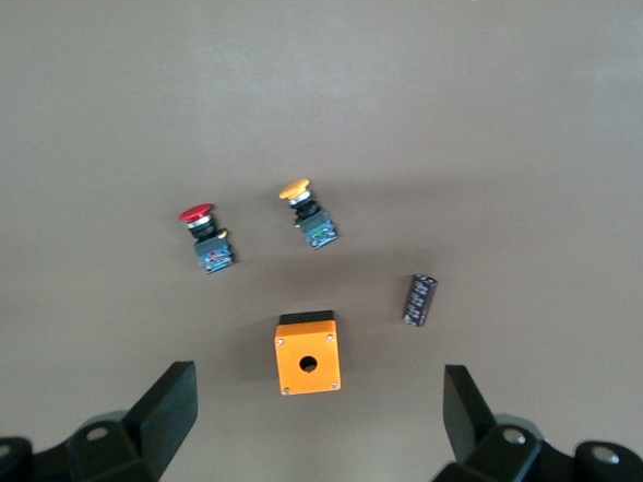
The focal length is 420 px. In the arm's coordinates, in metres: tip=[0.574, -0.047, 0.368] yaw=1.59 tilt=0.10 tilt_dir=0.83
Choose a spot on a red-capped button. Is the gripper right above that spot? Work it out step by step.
Red-capped button: pixel (200, 211)
Spot straight below the gripper: (318, 219)
Gap right in the image ≈ -0.136 m
Gap up in the image ≈ 0.013 m
Image right, in the arm's axes = (cos(yaw), sin(yaw)) = (cos(1.59), sin(1.59)) = (-0.019, 1.000)
Image up, in the arm's axes = (-sin(yaw), cos(yaw)) = (-1.000, -0.019)
Move = gap right × image right + gap up × image up = -0.136 × (-0.019, 1.000) + 0.013 × (-1.000, -0.019) = (-0.010, -0.136) m
Goal = tip + move = (0.574, -0.047) + (-0.010, -0.136) = (0.564, -0.183) m
Length of the move = √((-0.010)² + (-0.136)²) = 0.136 m
Lined up (within 0.02 m)? 0.136 ≥ 0.02, so no
